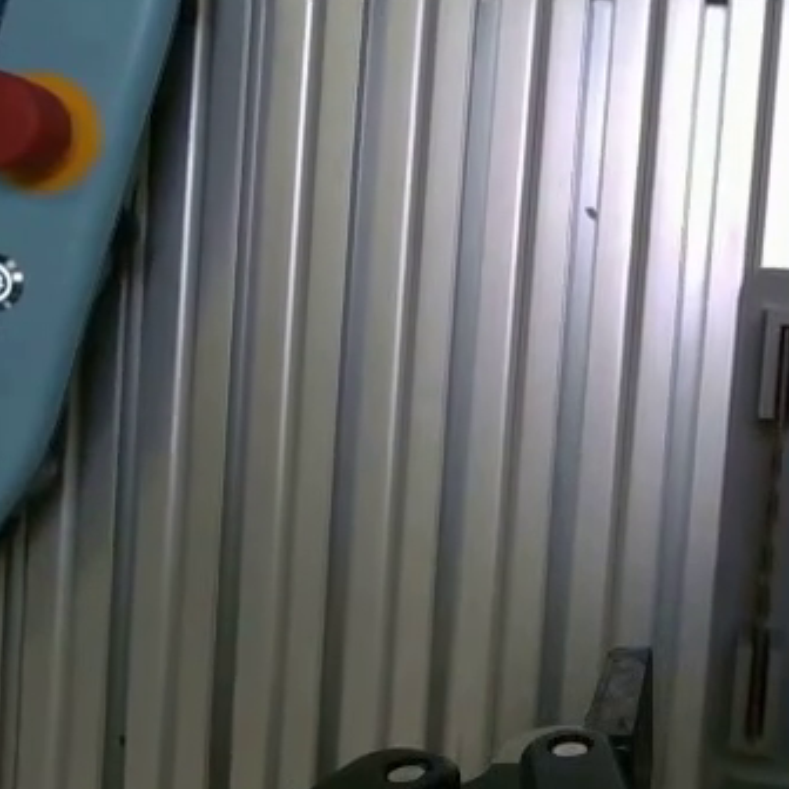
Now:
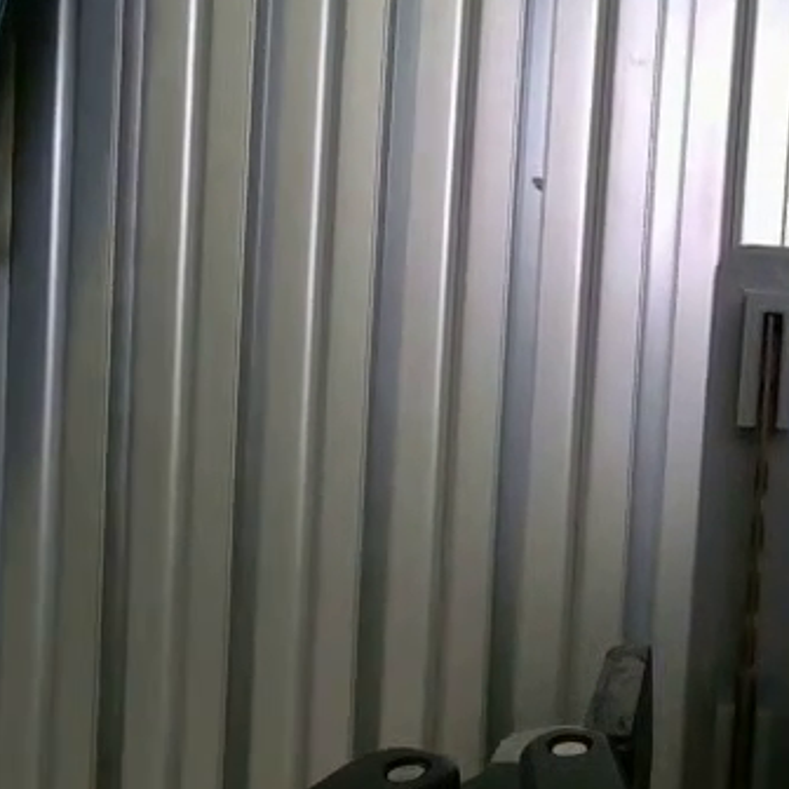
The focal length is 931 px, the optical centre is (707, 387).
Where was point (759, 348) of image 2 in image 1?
[777, 354]
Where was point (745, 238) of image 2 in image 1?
[765, 261]
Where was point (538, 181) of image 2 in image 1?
[592, 212]
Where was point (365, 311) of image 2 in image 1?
[446, 319]
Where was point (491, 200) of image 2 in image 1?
[553, 228]
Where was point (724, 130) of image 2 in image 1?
[748, 172]
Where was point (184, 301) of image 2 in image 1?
[294, 309]
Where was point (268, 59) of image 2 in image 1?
[367, 107]
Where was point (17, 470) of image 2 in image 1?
[151, 449]
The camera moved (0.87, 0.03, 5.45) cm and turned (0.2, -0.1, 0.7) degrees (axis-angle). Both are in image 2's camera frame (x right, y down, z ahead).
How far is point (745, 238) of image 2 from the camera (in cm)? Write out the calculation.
In image 1: (765, 261)
Lens distortion: small
Corrected for the turn = (765, 261) rotated by (-0.2, 0.1, -0.7) degrees = (765, 264)
Shift in y = 264 − 238 = 26 px
Pixels from centre = 264 − 387 = -123 px
Depth = (focal length × move down − pixels from centre × move ahead) ÷ shift = (931 × 0.03 − (-123) × 5.45) ÷ 26 = (27.93 − (-670.35)) ÷ 26 = 698.28 ÷ 26 = 26.9 cm
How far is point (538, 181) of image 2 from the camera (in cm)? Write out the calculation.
In image 1: (592, 212)
Lens distortion: small
Corrected for the turn = (592, 212) rotated by (-0.2, 0.1, -0.7) degrees = (592, 217)
Shift in x = 592 − 538 = 54 px
Pixels from centre = 592 − 707 = -115 px
Depth = (focal length × move right − pixels from centre × move ahead) ÷ shift = (931 × 0.87 − (-115) × 5.45) ÷ 54 = (809.97 − (-626.75)) ÷ 54 = 1436.72 ÷ 54 = 26.6 cm
